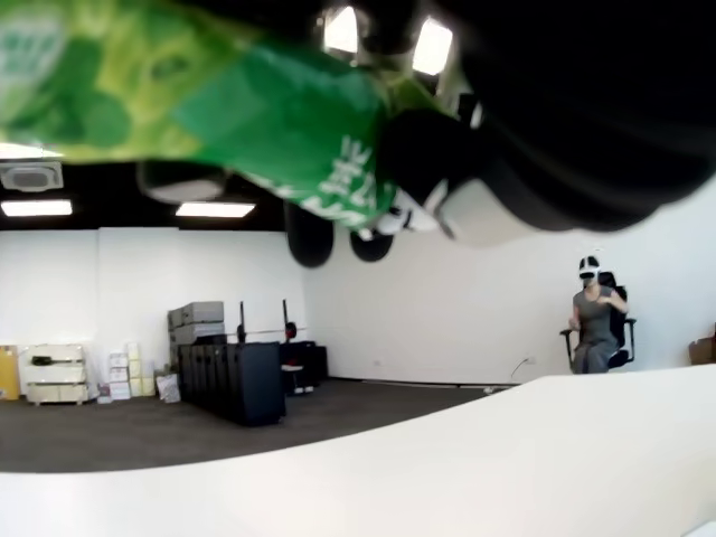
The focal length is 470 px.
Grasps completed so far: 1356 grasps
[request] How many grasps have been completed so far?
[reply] 1356 grasps
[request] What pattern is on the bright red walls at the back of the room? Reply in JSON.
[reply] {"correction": "The walls at the back are not bright red; they are plain white."}
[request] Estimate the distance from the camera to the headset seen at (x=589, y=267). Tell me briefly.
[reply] It's roughly 344 centimetres from the lens.
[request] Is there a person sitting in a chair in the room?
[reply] Yes, a person is sitting in a chair on the right side of the room.
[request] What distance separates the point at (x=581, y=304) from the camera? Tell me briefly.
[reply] Depth: 325 centimetres.
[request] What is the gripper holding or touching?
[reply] A green package with white writing
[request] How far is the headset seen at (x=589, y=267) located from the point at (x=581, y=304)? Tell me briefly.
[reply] About 38 centimetres, straight-line.
